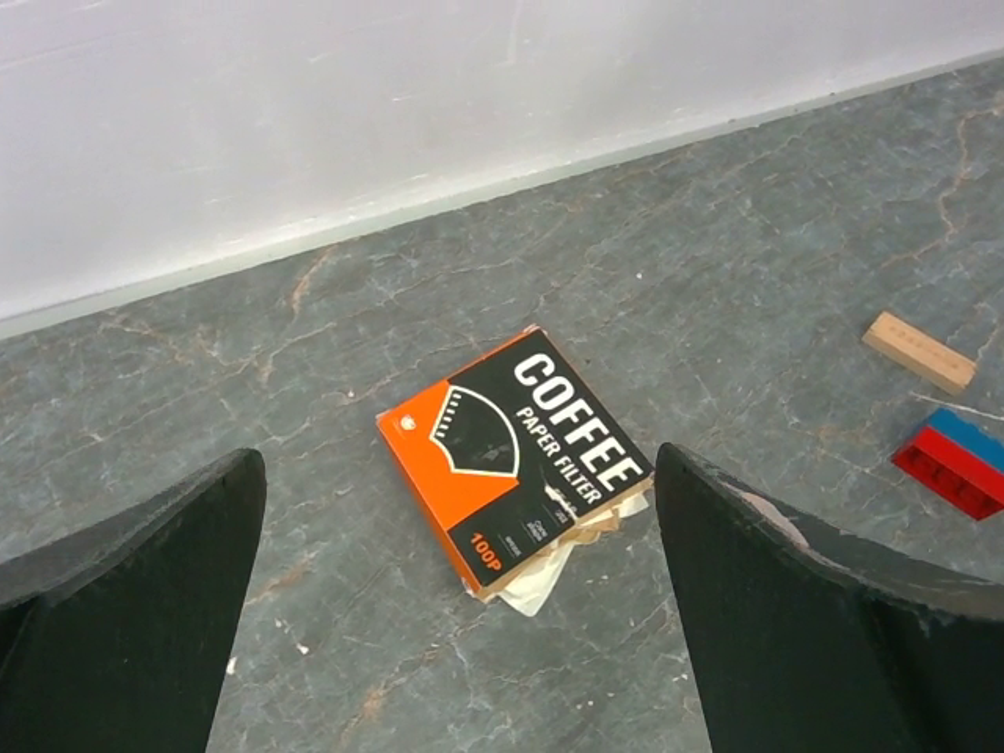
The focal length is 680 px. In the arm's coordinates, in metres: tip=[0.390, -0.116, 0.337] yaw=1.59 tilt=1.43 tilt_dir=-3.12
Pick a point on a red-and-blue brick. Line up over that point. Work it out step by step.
Red-and-blue brick: pixel (970, 469)
Going straight down, the gripper lands at: (498, 672)
Error right in the picture ~ 0.311 m
Error up in the picture ~ 0.110 m
Picture right, in the arm's axes = (cos(yaw), sin(yaw)) = (cos(1.59), sin(1.59)) = (-0.019, 1.000)
Picture up, in the arm's axes = (-sin(yaw), cos(yaw)) = (-1.000, -0.019)
Move = error right * picture right + error up * picture up = 0.311 * (-0.019, 1.000) + 0.110 * (-1.000, -0.019) = (-0.116, 0.309) m
Target = tip + move = (0.390, -0.116) + (-0.116, 0.309) = (0.274, 0.193) m
Distance to move = sqrt((-0.116)**2 + 0.309**2) = 0.330 m
Lined up before moving (within 0.02 m)? 0.330 >= 0.02, so no
